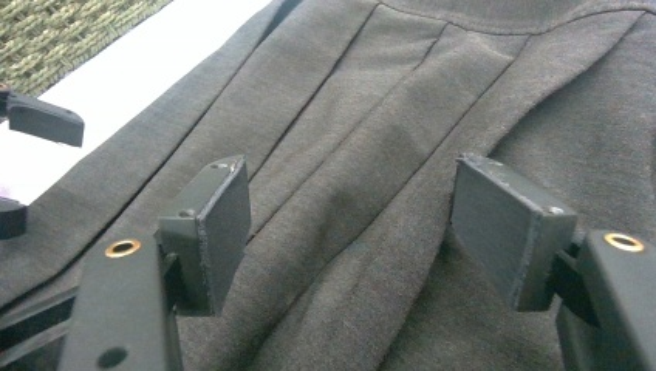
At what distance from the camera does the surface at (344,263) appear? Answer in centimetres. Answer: Approx. 12.9 centimetres
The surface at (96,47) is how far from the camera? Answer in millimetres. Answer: Approx. 297 millimetres
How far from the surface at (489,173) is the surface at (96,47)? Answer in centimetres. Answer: Approx. 34.6 centimetres
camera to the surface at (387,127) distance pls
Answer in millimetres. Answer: Approx. 152 millimetres
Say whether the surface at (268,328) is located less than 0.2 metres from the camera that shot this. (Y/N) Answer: Y
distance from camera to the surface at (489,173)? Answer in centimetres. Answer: Approx. 8.8 centimetres
